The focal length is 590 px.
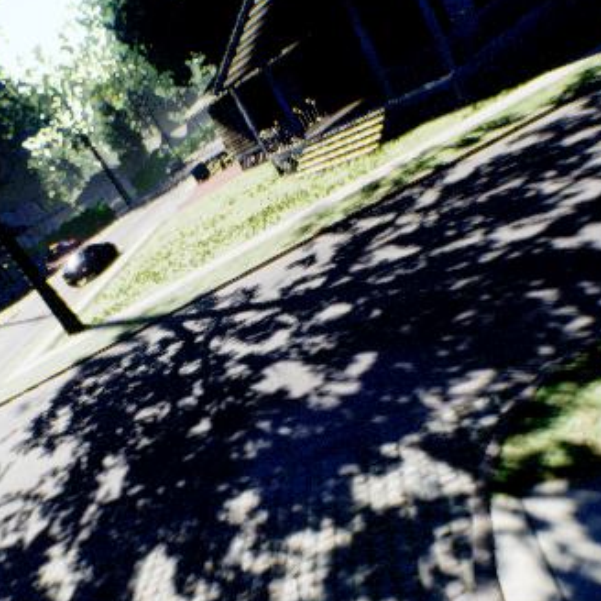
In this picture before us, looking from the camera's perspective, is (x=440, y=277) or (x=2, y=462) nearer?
(x=440, y=277)

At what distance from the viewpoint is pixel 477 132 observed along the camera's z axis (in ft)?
50.6

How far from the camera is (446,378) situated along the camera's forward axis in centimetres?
690

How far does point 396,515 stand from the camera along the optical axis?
5.28m

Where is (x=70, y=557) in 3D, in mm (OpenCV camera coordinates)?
(-3153, 3521, 7420)

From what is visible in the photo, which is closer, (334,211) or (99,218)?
(334,211)

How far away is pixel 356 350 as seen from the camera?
8628mm

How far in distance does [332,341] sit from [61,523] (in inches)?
201

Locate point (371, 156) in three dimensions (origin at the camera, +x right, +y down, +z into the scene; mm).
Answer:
(2219, -4684, 20499)

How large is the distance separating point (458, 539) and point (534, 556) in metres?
0.63

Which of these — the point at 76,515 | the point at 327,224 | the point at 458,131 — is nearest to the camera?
the point at 76,515

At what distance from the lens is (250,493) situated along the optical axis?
674cm

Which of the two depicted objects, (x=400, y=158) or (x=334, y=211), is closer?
(x=334, y=211)

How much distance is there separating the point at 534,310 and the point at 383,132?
1481 centimetres

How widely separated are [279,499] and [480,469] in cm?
226

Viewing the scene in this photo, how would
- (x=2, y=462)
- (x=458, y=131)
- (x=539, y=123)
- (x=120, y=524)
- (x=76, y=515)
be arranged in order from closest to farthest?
(x=120, y=524), (x=76, y=515), (x=2, y=462), (x=539, y=123), (x=458, y=131)

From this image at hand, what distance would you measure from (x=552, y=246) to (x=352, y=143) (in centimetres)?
1453

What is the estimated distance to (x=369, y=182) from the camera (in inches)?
669

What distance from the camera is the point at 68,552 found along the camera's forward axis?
7.58 metres

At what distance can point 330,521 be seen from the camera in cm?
563

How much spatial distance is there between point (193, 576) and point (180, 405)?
15.1 feet

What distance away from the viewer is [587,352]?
19.6ft

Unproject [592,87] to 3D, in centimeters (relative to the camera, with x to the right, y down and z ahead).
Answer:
(616, -448, 1382)
